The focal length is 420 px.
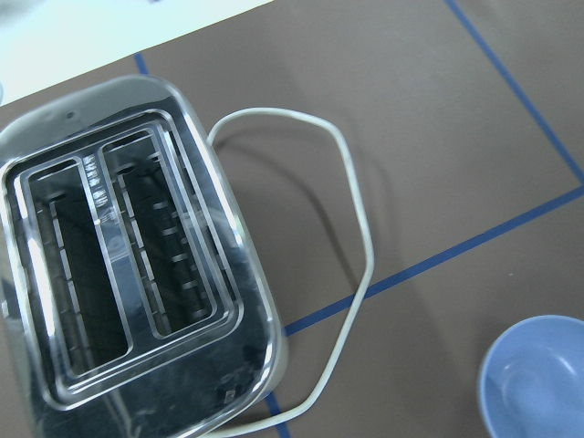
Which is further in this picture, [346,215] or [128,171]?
[346,215]

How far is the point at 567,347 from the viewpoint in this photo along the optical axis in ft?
1.29

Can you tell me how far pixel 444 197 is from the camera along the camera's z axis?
46.1 centimetres

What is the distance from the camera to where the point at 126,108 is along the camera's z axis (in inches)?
11.69

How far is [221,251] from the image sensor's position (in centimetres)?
26.3

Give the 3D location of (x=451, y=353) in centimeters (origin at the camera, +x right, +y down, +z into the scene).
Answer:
(15.4, 12.8, 40.9)

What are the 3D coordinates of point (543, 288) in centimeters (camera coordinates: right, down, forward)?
(25.3, 6.9, 42.6)

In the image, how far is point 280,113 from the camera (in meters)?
0.50

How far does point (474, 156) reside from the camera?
0.48 metres

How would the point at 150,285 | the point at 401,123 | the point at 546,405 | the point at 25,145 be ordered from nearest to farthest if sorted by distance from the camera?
the point at 150,285 → the point at 25,145 → the point at 546,405 → the point at 401,123

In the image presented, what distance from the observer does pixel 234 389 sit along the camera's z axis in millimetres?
235

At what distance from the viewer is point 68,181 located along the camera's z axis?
0.30 meters

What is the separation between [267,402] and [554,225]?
34.6 centimetres

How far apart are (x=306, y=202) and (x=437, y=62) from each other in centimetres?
24.4

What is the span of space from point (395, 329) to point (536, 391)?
0.14m

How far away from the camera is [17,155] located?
28.9 cm

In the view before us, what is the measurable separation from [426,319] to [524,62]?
34.1 cm

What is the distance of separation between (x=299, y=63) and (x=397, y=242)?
0.25 m

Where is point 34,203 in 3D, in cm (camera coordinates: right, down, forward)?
(-17.3, -1.1, 28.4)

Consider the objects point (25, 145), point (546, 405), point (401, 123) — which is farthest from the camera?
point (401, 123)

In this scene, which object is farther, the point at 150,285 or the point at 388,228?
the point at 388,228

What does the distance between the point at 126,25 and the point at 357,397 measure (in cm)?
61.8
